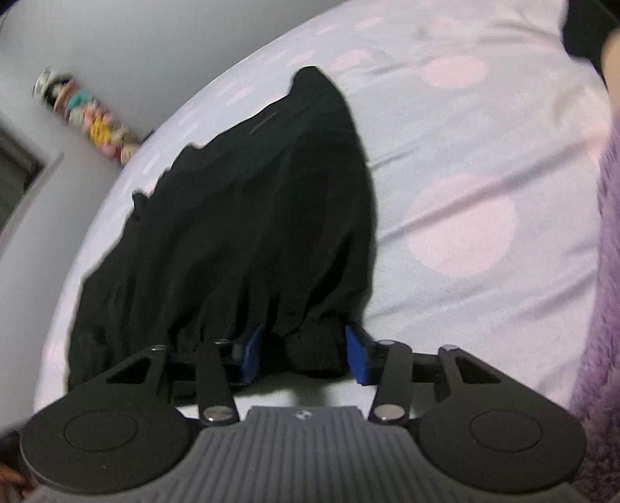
The z-distance from the camera to the spot at (353, 188) is 169 millimeters.
The distance between the lens and the spot at (354, 80) is 304 millimeters.
From where the picture was taken, the spot at (478, 296) is about 123 millimeters away.
Out of the spot at (379, 438) and the spot at (397, 261), the one further from the camera is the spot at (397, 261).
Between the spot at (434, 210) and the spot at (200, 71), the object deeper in the scene is the spot at (200, 71).
Measured in 3D, the distance from the spot at (354, 80) to the spot at (478, 296) is 300 millimeters.
